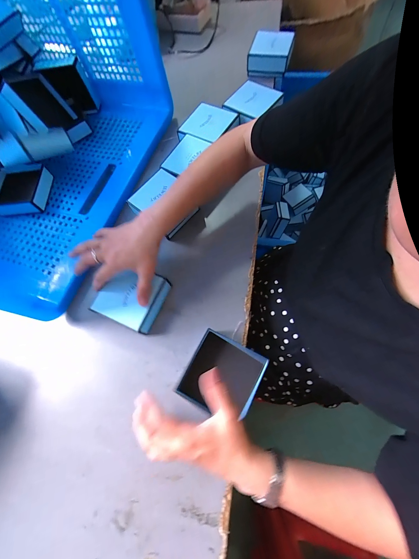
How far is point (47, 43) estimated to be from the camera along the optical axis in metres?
0.50

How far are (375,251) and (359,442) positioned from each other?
534 mm

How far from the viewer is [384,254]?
0.19 m

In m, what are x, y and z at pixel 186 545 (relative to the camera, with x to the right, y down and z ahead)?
(-0.028, 0.335, 0.290)

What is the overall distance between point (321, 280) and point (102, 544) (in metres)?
0.44

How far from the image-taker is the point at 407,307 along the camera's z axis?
172 mm

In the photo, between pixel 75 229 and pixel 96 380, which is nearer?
pixel 96 380

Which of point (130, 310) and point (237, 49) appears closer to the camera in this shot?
point (130, 310)

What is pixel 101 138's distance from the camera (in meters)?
0.56

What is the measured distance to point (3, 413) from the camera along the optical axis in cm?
37.6

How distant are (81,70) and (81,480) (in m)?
0.79

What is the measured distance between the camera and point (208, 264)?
0.44m

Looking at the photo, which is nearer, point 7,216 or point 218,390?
point 218,390

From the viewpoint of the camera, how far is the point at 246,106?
505 millimetres

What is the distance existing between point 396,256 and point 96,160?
599 millimetres

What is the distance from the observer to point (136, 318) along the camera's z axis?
370 millimetres

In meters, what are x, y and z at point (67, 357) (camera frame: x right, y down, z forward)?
(-0.249, 0.137, 0.403)

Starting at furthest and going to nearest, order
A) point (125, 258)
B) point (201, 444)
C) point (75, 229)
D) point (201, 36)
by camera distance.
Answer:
point (201, 36), point (75, 229), point (125, 258), point (201, 444)

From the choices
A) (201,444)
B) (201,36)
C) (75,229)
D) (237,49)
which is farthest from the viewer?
(237,49)

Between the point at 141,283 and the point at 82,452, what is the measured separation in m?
0.27

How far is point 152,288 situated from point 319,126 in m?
0.31

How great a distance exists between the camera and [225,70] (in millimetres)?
803

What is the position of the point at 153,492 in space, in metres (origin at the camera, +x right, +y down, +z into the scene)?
(-0.076, 0.292, 0.315)
